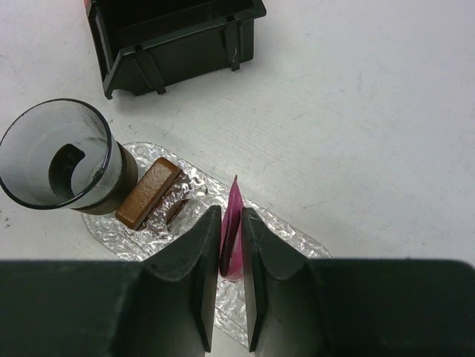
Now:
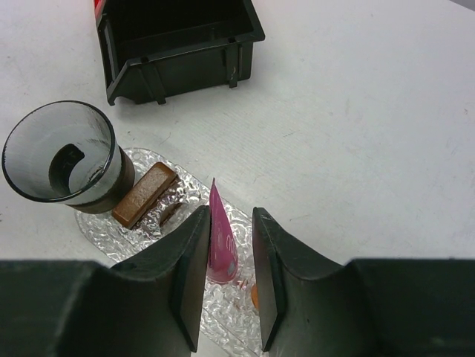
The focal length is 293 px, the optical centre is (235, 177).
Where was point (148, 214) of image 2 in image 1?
[153, 213]
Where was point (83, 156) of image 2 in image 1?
[83, 155]
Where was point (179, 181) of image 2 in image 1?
[183, 176]
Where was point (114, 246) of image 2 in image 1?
[124, 245]
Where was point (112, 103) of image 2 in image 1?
[109, 97]
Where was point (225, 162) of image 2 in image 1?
[233, 151]
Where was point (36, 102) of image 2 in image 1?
[33, 101]
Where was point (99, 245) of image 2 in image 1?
[108, 245]
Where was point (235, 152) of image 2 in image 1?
[242, 140]
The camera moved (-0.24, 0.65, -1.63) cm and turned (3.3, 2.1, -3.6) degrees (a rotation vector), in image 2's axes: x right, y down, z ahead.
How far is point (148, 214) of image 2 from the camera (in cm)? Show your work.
Match in image 1: (153, 213)
Lens distortion: small
Corrected for the turn = (153, 213) rotated by (-3.3, -2.1, 3.6) degrees = (138, 225)
Shift in y = 225 - 214 = 11 px
Pixels from centre = 225 - 177 = 48 px
Depth = (focal length * move down - pixels from centre * move ahead) / shift = (293 * 0.65 - 48 * (-1.63)) / 11 = (190.45 - (-78.24)) / 11 = 268.69 / 11 = 24.4 cm
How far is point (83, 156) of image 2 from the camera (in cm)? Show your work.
Match in image 1: (83, 155)
Lens distortion: small
Corrected for the turn = (83, 155) rotated by (-3.3, -2.1, 3.6) degrees = (71, 162)
Shift in x = 71 - 83 = -12 px
Pixels from centre = 71 - 235 = -164 px
Depth = (focal length * move right - pixels from centre * move ahead) / shift = (293 * (-0.24) - (-164) * (-1.63)) / (-12) = (-70.32 - 267.32) / (-12) = -337.64 / (-12) = 28.1 cm
